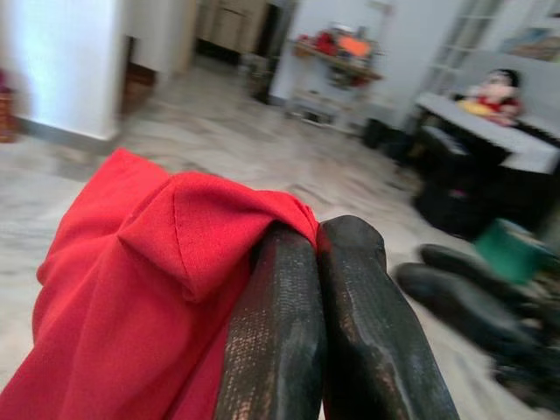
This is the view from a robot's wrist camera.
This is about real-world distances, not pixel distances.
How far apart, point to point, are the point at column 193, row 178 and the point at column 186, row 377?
52 millimetres
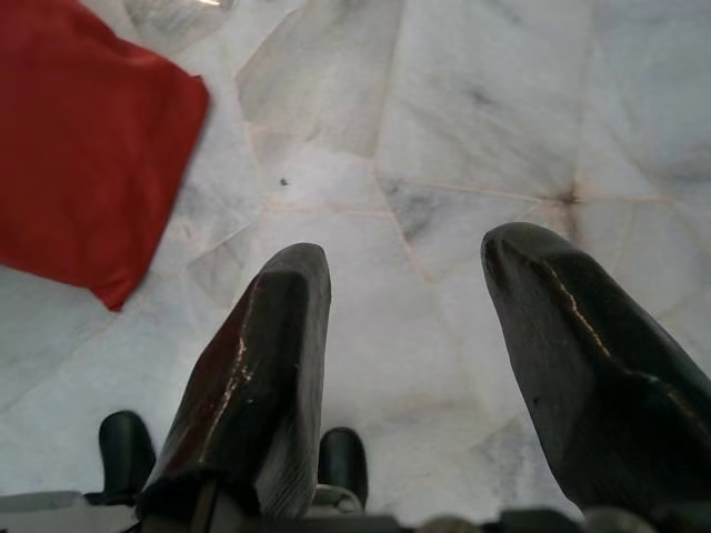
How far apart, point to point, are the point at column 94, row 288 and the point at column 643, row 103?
941 millimetres
